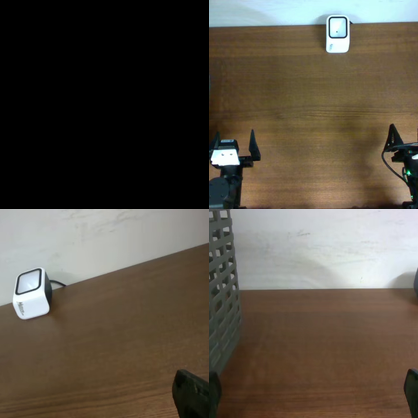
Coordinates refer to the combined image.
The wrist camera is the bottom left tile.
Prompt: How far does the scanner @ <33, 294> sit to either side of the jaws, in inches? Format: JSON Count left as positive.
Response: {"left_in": 4.2}

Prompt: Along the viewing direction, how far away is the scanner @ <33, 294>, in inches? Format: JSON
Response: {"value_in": 19.8}

